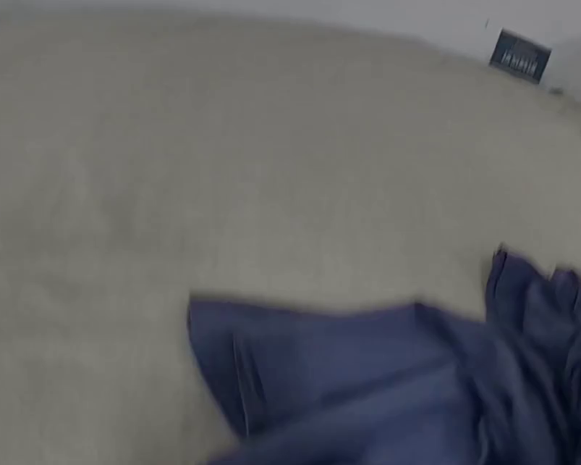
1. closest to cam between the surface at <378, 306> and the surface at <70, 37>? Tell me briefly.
The surface at <378, 306> is nearer.
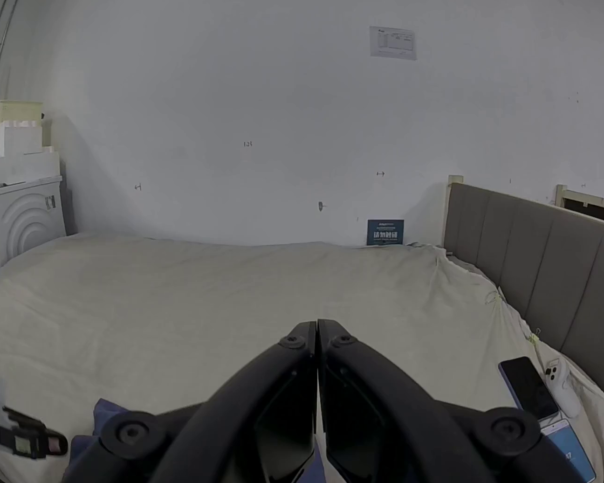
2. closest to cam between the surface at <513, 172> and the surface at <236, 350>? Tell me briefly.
The surface at <236, 350> is nearer.
